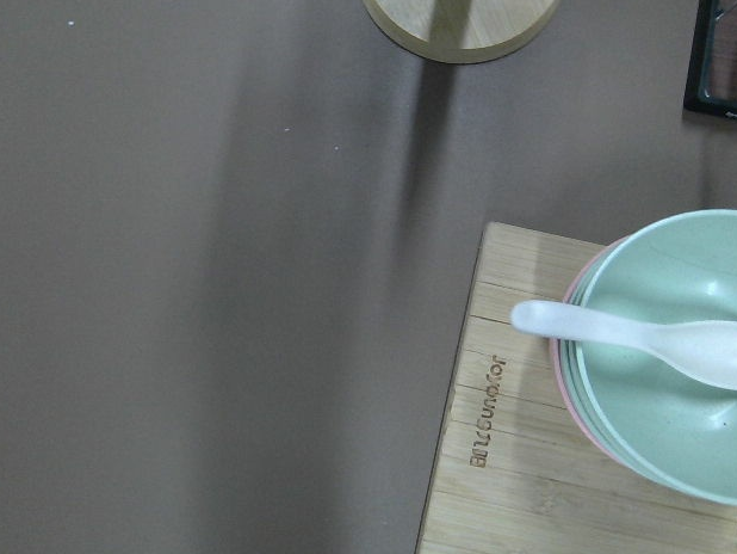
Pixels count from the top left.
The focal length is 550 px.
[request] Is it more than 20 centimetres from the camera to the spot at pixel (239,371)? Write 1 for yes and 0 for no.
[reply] 1
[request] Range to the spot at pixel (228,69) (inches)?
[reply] 15.1 inches
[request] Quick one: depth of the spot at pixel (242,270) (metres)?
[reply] 0.369 metres
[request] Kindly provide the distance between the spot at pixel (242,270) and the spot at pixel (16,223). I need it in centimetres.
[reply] 15.9 centimetres
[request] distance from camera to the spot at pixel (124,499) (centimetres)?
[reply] 35.7 centimetres
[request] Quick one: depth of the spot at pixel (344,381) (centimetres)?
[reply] 36.1 centimetres
